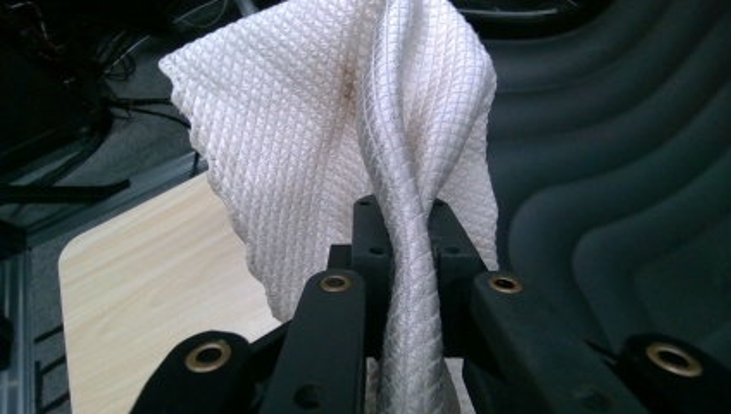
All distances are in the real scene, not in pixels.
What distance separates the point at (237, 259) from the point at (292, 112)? about 24.8 centimeters
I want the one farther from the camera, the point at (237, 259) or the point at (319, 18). the point at (237, 259)
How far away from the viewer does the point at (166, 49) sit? about 150.1 centimeters
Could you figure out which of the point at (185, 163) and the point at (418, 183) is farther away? the point at (185, 163)
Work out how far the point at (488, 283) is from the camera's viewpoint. about 7.4 centimeters
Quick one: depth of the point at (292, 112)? about 13.4 centimeters
